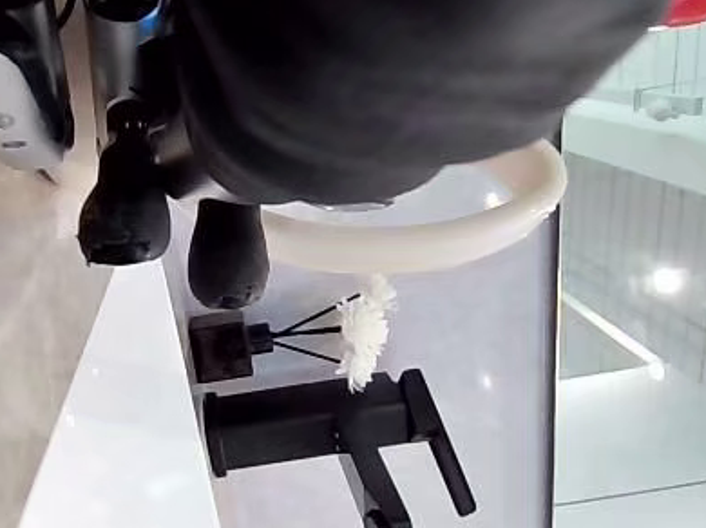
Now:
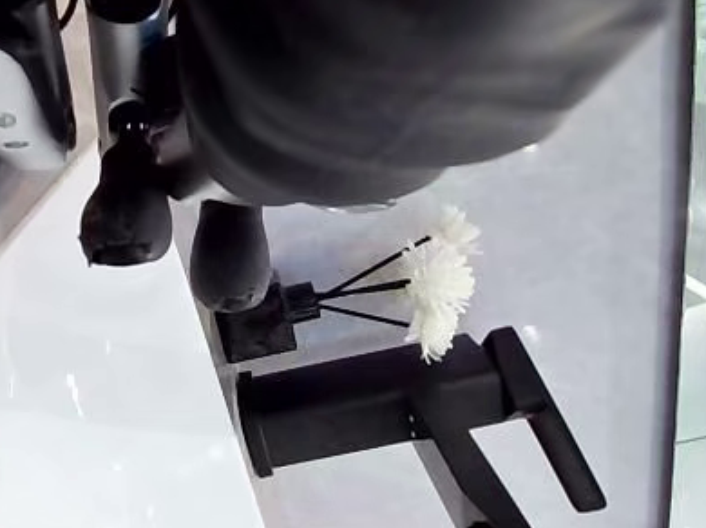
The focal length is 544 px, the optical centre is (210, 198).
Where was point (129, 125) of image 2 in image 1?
on the gripper
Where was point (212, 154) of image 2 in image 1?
on the gripper
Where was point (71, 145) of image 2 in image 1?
on the gripper
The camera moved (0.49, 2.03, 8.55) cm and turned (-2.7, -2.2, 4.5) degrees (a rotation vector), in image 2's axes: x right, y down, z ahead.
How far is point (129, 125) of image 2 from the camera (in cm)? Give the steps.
Match in image 1: it moves with the camera, so can't triangulate
Estimated depth ≈ 11.6 cm
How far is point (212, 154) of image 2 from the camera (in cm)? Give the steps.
Match in image 1: it moves with the camera, so can't triangulate
Estimated depth ≈ 7.7 cm
